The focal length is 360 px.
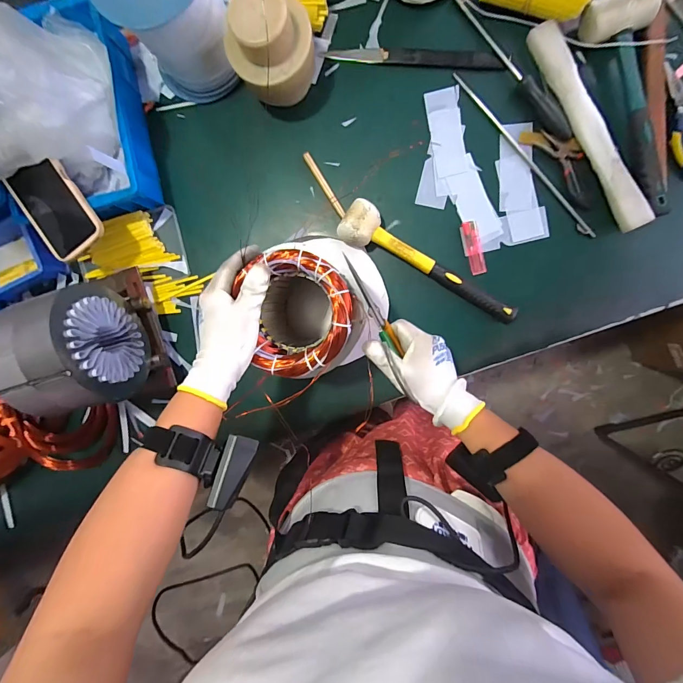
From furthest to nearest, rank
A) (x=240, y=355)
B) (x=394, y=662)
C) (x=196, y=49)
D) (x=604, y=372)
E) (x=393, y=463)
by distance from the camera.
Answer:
1. (x=604, y=372)
2. (x=196, y=49)
3. (x=393, y=463)
4. (x=240, y=355)
5. (x=394, y=662)

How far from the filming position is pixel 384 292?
0.541m

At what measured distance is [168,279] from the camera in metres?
0.585

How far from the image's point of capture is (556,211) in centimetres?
51.1

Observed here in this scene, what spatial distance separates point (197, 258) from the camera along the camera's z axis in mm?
582

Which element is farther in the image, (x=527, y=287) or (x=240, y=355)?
(x=527, y=287)

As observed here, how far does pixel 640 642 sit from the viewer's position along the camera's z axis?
0.862 ft

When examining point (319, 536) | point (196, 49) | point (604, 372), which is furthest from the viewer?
point (604, 372)

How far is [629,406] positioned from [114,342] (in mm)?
1562

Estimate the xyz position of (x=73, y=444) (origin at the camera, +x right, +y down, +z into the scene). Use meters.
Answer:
(-0.472, 0.182, 0.626)

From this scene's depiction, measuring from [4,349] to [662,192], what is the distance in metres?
0.839

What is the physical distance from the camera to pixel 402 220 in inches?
21.15

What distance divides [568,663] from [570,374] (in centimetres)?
130.2

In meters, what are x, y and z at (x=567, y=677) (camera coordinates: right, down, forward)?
(0.110, 0.164, 0.173)

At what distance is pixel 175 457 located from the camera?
12.16 inches

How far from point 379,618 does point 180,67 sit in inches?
27.05

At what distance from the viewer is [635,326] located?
114.2 centimetres

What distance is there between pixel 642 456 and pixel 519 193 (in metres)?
1.205

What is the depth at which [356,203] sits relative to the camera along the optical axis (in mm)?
505

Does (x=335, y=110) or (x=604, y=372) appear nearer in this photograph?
(x=335, y=110)

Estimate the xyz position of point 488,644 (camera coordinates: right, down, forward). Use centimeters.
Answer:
(7.8, 16.2, 19.0)

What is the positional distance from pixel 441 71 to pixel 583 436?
4.234ft
